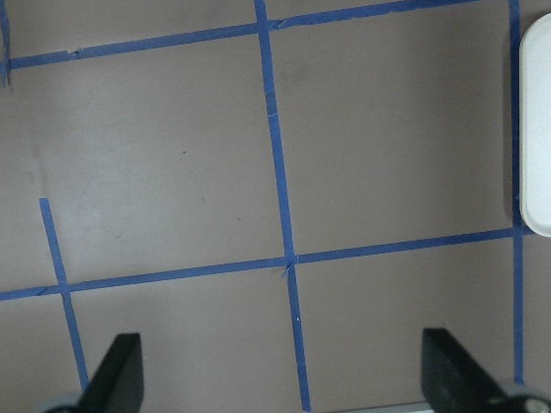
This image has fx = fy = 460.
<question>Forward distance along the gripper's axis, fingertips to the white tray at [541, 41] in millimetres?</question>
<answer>The forward offset of the white tray from the gripper's fingertips along the gripper's axis is 298 mm.</answer>
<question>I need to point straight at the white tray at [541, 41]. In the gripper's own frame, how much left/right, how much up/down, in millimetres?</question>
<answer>The alignment correction needed for the white tray at [541, 41] in the tool frame is 271 mm to the right and 154 mm up.</answer>
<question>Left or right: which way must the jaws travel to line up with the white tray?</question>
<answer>Compared with the jaws, the white tray is off to the right.</answer>
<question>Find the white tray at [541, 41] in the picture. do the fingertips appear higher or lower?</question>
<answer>In the picture, the fingertips appear lower than the white tray at [541, 41].</answer>
